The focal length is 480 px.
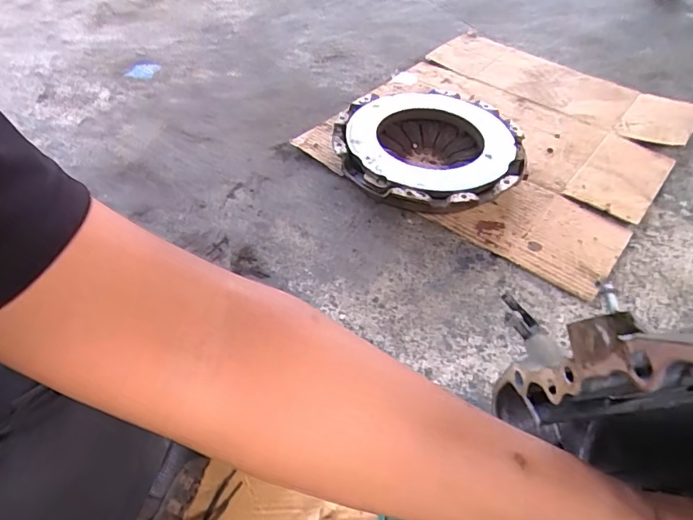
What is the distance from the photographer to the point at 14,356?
0.671 ft

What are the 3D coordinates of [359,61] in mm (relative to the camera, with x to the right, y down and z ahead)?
(30, -448, 1086)

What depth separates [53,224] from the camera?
190mm

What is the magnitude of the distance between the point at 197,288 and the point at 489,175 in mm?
602

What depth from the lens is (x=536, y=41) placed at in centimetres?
120.3

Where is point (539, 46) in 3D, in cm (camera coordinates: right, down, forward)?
(47.8, -52.9, 119.6)

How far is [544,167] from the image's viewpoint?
837 millimetres

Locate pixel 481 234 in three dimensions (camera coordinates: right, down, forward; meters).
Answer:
(0.201, -0.037, 0.718)

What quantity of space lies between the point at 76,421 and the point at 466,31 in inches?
49.09

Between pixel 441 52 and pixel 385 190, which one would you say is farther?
pixel 441 52

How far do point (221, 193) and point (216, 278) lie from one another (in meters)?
0.56

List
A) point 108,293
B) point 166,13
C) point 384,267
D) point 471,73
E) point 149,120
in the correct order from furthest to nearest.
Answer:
point 166,13 → point 471,73 → point 149,120 → point 384,267 → point 108,293

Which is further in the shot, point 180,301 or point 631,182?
point 631,182

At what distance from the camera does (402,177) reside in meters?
0.76

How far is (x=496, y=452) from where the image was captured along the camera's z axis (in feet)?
0.82

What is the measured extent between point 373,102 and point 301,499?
2.135ft

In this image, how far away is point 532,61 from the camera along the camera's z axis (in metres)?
1.08

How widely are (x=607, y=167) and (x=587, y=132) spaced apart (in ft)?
0.36

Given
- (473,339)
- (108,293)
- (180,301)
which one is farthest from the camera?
(473,339)

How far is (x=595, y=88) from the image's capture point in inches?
40.39

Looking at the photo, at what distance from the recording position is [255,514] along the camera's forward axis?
0.46 meters

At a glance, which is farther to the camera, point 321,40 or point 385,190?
point 321,40

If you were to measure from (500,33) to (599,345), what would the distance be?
1.11 m
